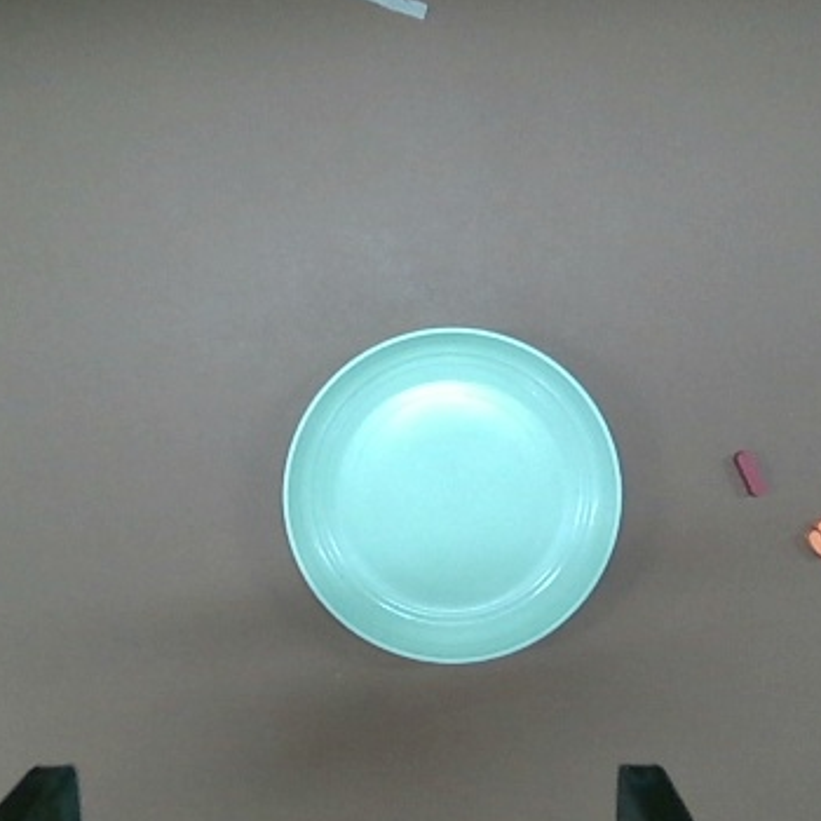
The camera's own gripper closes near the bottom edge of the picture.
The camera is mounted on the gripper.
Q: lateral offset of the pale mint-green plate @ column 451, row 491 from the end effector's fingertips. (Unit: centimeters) 3.6 cm right
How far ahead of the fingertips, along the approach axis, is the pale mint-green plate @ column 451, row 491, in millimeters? ~388 mm
